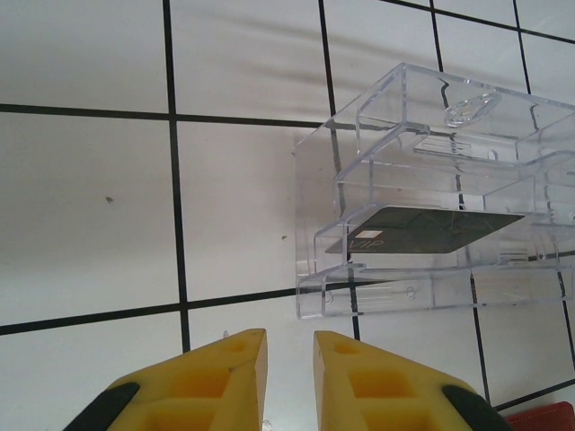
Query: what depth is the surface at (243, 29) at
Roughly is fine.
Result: 8 inches
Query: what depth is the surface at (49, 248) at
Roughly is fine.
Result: 6 inches
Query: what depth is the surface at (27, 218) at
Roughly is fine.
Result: 6 inches
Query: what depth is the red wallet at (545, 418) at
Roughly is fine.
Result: 10 inches
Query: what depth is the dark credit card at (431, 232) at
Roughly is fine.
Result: 7 inches
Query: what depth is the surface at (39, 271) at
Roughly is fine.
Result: 6 inches
